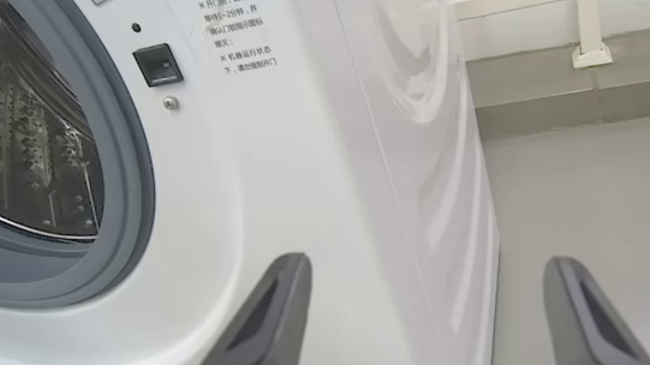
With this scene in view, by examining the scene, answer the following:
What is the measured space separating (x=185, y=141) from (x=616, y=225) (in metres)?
0.624

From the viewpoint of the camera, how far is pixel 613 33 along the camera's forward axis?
1087mm

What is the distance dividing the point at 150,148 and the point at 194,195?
0.038 m

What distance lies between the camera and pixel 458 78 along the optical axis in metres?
0.621

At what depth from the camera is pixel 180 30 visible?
30.4cm

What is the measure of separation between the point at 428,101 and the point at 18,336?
395 mm

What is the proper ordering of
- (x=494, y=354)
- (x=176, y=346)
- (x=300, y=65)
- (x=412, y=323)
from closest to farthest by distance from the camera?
(x=300, y=65) → (x=412, y=323) → (x=176, y=346) → (x=494, y=354)

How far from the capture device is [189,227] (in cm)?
40.3

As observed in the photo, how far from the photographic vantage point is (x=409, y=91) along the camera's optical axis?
0.431m

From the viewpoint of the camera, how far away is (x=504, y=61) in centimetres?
114.3

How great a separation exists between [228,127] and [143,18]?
72mm

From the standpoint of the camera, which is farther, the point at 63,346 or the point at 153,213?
the point at 63,346

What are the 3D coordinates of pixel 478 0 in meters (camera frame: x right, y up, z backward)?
(0.267, 0.316, -0.994)

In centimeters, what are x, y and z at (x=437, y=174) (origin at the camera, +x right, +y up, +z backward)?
(9.5, 0.6, -48.6)

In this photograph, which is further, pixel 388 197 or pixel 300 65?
pixel 388 197

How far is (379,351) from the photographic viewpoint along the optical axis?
15.48 inches

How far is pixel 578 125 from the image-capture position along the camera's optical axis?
0.983 meters

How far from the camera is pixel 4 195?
59.7cm

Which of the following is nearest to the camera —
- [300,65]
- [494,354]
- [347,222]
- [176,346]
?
[300,65]

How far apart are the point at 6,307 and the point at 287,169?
31.9 centimetres

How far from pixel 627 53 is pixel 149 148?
0.946 m

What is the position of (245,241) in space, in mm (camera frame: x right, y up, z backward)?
(-46, -36, -369)

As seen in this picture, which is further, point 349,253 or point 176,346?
point 176,346
